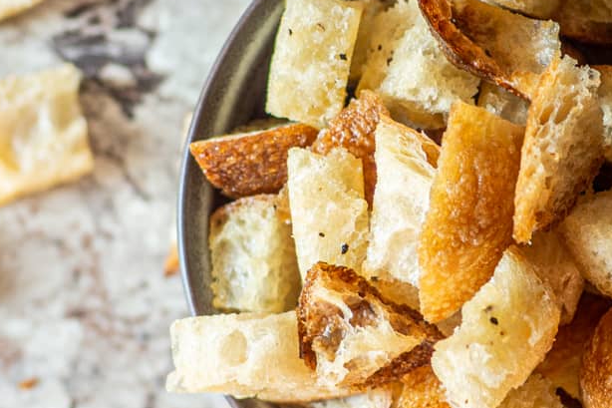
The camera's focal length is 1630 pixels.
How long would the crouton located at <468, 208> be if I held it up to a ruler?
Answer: 27 mm.
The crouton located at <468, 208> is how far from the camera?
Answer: 208 mm.
